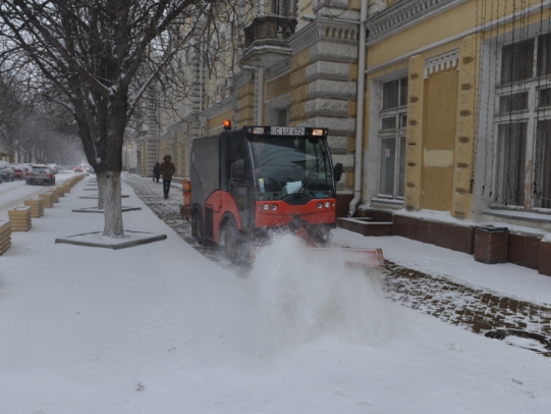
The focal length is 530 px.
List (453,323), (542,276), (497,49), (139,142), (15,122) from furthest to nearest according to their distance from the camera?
(139,142)
(15,122)
(497,49)
(542,276)
(453,323)

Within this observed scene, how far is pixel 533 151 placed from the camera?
9254 mm

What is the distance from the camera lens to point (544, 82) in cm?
895

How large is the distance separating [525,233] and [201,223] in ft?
20.2

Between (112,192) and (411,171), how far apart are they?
21.8 ft

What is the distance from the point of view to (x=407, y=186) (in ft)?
40.2

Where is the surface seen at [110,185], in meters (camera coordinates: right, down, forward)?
(-3.41, -0.46, 11.15)

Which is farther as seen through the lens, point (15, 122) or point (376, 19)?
point (15, 122)

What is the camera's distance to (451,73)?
1091cm

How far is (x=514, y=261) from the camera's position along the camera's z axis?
8888mm

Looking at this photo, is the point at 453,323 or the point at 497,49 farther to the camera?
the point at 497,49

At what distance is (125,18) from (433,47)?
648 cm

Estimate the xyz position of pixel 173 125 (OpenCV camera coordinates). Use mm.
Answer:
(-8199, -6551, 43127)

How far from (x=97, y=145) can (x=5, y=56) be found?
3005 mm

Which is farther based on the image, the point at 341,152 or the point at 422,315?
the point at 341,152

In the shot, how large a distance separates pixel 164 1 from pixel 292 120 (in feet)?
23.7

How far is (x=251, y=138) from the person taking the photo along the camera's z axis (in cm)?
876

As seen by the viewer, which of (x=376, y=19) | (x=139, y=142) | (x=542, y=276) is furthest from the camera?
(x=139, y=142)

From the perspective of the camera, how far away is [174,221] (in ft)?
51.4

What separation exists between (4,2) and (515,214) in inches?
393

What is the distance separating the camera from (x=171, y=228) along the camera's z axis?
45.6ft

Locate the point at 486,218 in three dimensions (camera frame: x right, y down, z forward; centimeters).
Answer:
(410, 23, 997)

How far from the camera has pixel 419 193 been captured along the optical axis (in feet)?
39.0
